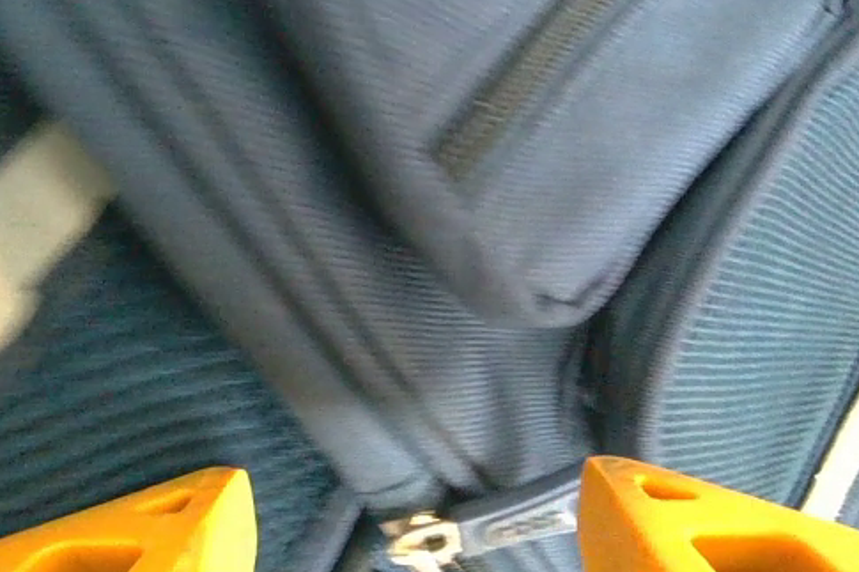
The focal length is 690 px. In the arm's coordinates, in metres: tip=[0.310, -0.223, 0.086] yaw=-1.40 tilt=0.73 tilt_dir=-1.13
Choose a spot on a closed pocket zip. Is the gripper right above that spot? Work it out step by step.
Closed pocket zip: at (588, 16)
Spot straight below the gripper: (377, 468)
Error right in the picture: about 0.032 m
Error up in the picture: about 0.062 m
Picture right, in the arm's axes = (cos(yaw), sin(yaw)) = (cos(-1.40), sin(-1.40)) = (0.170, -0.985)
Picture up, in the arm's axes = (-sin(yaw), cos(yaw)) = (0.985, 0.170)
Move = error right * picture right + error up * picture up = 0.032 * (0.170, -0.985) + 0.062 * (0.985, 0.170) = (0.067, -0.021) m
Goal = tip + move = (0.310, -0.223) + (0.067, -0.021) = (0.377, -0.244) m
Length of the move = sqrt(0.067^2 + (-0.021)^2) = 0.070 m
Lined up (within 0.02 m)? 0.070 >= 0.02, so no
